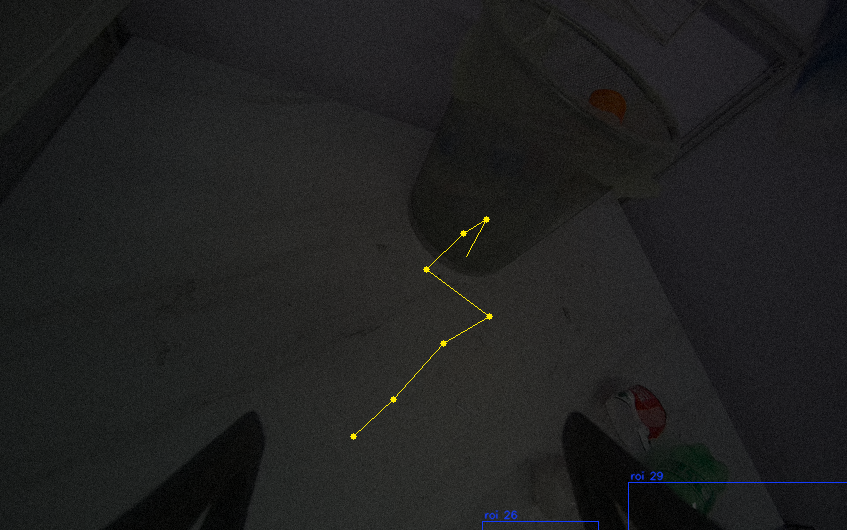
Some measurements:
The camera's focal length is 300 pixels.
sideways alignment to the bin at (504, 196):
11.0 cm to the right.
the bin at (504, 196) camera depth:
35.5 cm.
